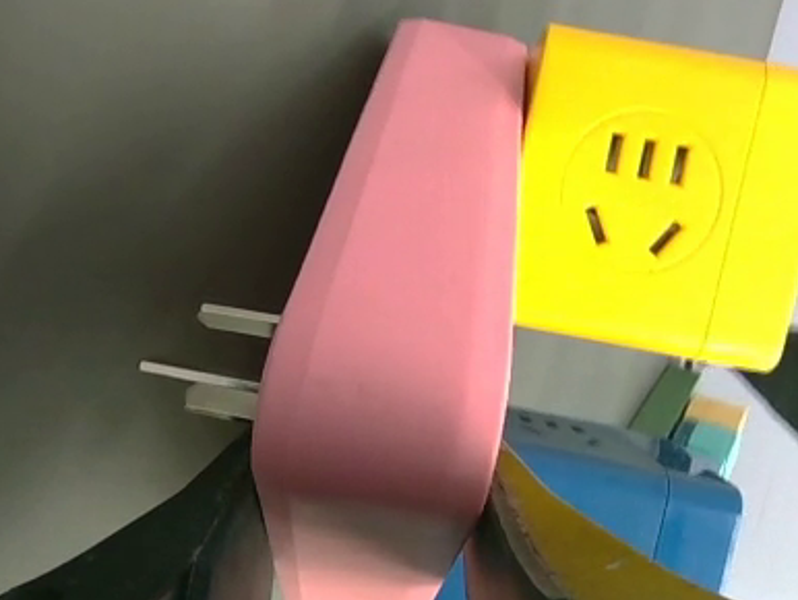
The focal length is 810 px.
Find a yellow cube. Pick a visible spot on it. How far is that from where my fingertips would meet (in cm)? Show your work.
Where the fingertips would meet: pixel (367, 445), depth ≈ 14.9 cm
Yellow cube: pixel (674, 164), depth ≈ 15.2 cm
Ahead = object depth - fingertip depth = 15.2 - 14.9 = 0.3 cm
Right of the fingertips ≈ 5.8 cm
Down from the fingertips ≈ -5.2 cm
Total distance = √(ahead² + right² + down²) = √(0.3² + 5.8² + (-5.2)²) = 7.8 cm
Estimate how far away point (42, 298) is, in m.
0.133
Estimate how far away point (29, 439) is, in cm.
13.8
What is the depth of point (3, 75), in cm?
11.7
